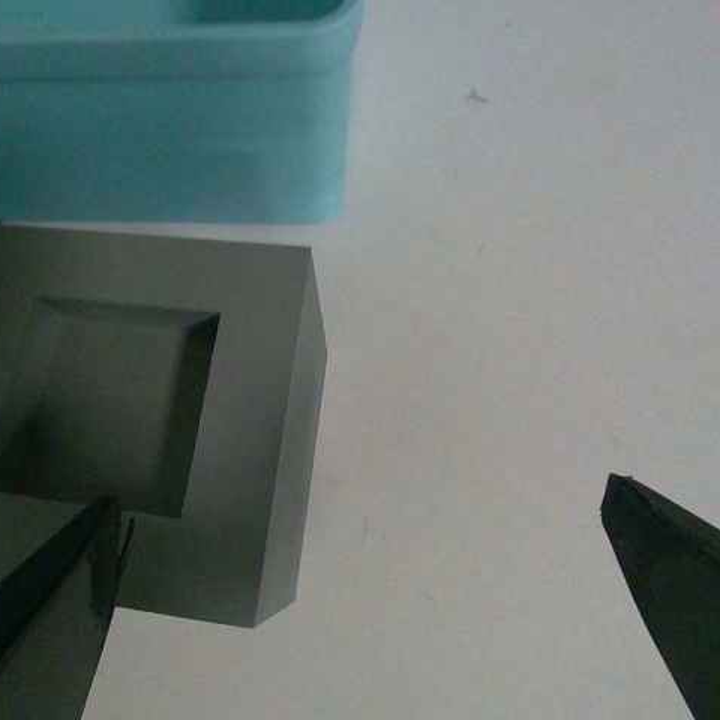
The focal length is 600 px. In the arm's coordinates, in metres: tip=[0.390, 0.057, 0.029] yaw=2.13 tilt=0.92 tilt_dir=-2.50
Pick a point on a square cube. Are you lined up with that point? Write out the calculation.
Square cube: at (134, 398)
Going straight down, the gripper lands at: (347, 556)
Error right in the image ≈ -0.052 m
Error up in the image ≈ 0.032 m
Image right, in the arm's axes = (cos(yaw), sin(yaw)) = (cos(2.13), sin(2.13)) = (-0.531, 0.848)
Image up, in the arm's axes = (-sin(yaw), cos(yaw)) = (-0.848, -0.531)
Move = error right · image right + error up · image up = -0.052 · (-0.531, 0.848) + 0.032 · (-0.848, -0.531) = (0.000, -0.061) m
New position = tip + move = (0.390, 0.057) + (0.000, -0.061) = (0.390, -0.004) m
Distance to move = √(0.000² + (-0.061)²) = 0.061 m
Lined up (within 0.02 m)? 0.061 ≥ 0.02, so no
